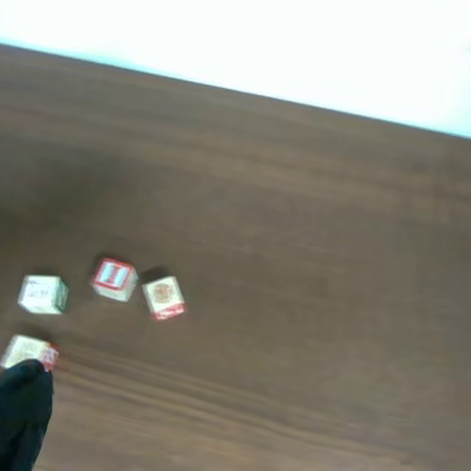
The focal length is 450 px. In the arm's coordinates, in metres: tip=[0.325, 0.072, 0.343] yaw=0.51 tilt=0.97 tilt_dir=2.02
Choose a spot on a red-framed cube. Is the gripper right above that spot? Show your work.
Red-framed cube: at (113, 280)
Spot straight below the gripper: (230, 465)
Error right in the picture ≈ -0.125 m
Error up in the picture ≈ 0.158 m
Picture right, in the arm's axes = (cos(yaw), sin(yaw)) = (cos(0.51), sin(0.51)) = (0.873, 0.488)
Picture up, in the arm's axes = (-sin(yaw), cos(yaw)) = (-0.488, 0.873)
Move = error right * picture right + error up * picture up = -0.125 * (0.873, 0.488) + 0.158 * (-0.488, 0.873) = (-0.186, 0.077) m
Goal = tip + move = (0.325, 0.072) + (-0.186, 0.077) = (0.139, 0.149) m
Length of the move = sqrt((-0.186)^2 + 0.077^2) = 0.201 m
Lined up (within 0.02 m)? 0.201 >= 0.02, so no
